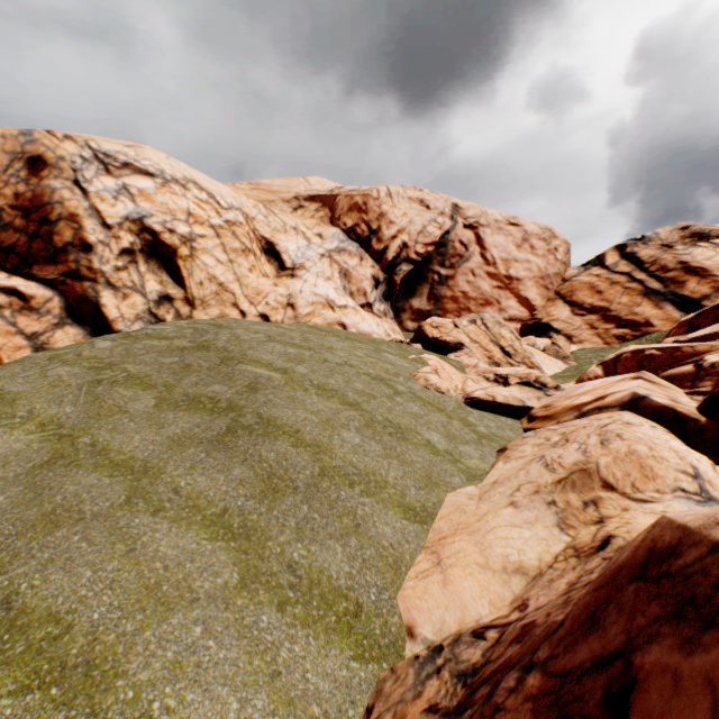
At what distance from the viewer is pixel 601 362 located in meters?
19.2

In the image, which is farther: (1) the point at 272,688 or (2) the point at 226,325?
(2) the point at 226,325

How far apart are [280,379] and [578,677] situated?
11.7m

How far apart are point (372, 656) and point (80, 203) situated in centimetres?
2241

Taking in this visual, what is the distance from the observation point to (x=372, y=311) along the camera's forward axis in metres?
32.9

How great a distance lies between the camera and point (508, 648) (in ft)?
13.9

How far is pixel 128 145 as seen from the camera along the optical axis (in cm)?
2298

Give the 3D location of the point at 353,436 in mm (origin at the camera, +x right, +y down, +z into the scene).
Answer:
(-188, 2345, 10953)

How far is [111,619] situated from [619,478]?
9774 mm

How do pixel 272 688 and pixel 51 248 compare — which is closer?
pixel 272 688

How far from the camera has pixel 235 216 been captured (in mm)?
24438

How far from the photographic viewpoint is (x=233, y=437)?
33.0ft

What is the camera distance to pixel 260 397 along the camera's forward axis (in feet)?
39.2

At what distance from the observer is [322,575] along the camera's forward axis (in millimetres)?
6883

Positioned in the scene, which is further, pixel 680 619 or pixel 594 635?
pixel 594 635

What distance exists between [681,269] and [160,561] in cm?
4313

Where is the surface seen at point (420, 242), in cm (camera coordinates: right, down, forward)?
(602, -1154, 3534)

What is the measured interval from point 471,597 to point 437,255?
3504 cm

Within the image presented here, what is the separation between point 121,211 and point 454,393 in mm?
19330

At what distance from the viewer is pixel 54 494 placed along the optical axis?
771cm

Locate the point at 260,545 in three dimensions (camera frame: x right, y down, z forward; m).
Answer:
(-2.00, 3.75, 7.24)

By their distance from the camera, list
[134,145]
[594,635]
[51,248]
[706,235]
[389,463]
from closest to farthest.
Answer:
1. [594,635]
2. [389,463]
3. [51,248]
4. [134,145]
5. [706,235]

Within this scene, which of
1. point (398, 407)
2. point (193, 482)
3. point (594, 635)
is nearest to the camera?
point (594, 635)
